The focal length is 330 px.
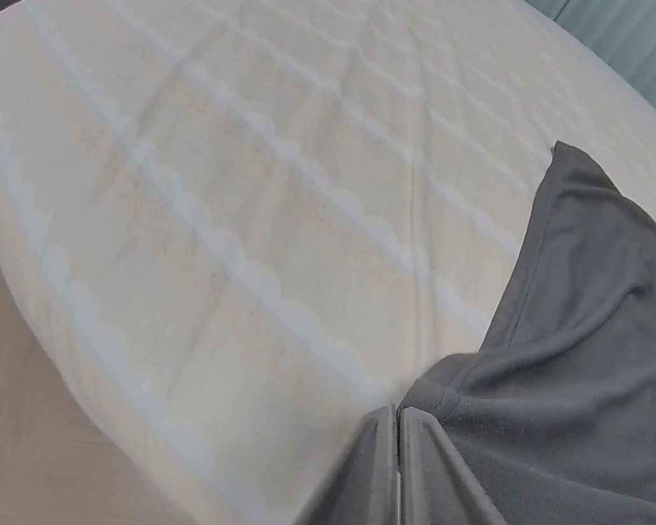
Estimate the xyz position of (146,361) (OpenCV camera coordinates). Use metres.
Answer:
(-0.085, 0.045, 0.144)

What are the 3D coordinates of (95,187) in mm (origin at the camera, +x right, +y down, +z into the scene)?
(-137, -41, 174)

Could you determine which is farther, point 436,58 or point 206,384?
point 436,58

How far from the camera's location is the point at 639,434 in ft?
0.508

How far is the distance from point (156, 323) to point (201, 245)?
4.6 centimetres

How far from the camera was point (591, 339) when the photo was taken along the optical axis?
0.604ft

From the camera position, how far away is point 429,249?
0.202 metres

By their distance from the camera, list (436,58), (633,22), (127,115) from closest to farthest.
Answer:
(127,115) → (436,58) → (633,22)

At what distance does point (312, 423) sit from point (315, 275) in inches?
2.94

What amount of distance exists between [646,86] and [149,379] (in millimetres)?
1764

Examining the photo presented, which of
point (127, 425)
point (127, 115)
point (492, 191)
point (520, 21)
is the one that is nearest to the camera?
point (127, 425)

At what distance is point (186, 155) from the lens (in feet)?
0.645

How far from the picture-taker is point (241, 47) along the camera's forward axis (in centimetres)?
26.3

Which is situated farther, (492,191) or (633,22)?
(633,22)

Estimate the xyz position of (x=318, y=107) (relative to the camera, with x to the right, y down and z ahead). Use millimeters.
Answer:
(-10, -119, 243)

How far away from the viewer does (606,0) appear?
78.2cm

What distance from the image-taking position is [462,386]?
14.9cm

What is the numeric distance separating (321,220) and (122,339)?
12.3 cm

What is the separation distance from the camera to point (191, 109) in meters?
0.215

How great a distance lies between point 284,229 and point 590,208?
28.8 cm

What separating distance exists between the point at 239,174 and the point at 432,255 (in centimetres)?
13.0

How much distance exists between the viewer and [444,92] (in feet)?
0.988

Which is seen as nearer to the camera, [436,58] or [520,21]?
[436,58]
